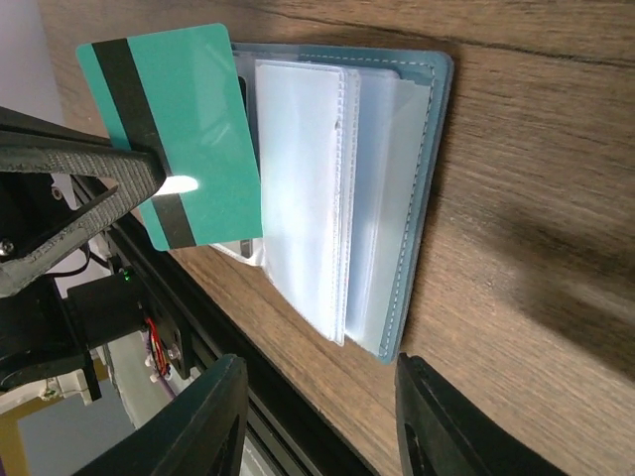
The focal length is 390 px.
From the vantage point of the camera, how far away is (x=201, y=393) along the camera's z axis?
0.235 feet

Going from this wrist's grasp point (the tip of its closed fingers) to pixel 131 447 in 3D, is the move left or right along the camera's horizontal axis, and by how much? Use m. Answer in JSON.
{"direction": "left", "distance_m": 0.028}

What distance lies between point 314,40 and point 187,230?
0.305ft

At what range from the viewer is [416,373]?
0.083 metres

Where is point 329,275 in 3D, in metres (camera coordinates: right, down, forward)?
(0.005, 0.013, 0.136)

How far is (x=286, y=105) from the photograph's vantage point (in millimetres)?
128

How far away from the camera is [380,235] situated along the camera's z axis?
12.2cm

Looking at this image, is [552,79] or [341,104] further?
[341,104]

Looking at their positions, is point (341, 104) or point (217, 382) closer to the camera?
point (217, 382)

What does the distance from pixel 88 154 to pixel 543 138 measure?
14.7cm

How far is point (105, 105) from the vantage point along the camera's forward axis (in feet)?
0.470

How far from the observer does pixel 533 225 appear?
0.096m

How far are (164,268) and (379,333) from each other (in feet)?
0.859

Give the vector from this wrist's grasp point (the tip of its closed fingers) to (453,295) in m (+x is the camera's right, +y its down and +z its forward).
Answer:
(0.041, -0.017, 0.025)

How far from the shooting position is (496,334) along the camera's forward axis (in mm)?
112

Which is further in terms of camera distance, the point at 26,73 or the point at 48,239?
the point at 26,73

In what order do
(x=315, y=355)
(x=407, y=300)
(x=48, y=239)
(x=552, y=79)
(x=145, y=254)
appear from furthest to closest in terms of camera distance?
(x=145, y=254) > (x=315, y=355) > (x=48, y=239) > (x=407, y=300) > (x=552, y=79)

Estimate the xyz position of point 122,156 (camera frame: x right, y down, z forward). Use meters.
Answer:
(-0.073, -0.031, 0.146)

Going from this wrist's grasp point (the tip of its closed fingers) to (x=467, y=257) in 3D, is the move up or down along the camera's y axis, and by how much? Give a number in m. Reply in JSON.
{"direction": "up", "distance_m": 0.029}

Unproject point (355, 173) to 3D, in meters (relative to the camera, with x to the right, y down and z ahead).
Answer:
(0.012, -0.019, 0.116)

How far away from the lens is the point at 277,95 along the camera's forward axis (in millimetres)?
131

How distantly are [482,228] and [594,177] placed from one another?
1.16 inches

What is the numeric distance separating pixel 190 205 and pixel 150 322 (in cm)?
25.2

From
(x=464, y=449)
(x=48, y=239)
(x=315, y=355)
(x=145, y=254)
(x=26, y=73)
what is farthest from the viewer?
(x=26, y=73)

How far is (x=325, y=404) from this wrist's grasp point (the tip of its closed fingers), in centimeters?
11.3

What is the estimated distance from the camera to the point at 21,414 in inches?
124.76

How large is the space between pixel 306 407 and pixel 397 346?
0.110m
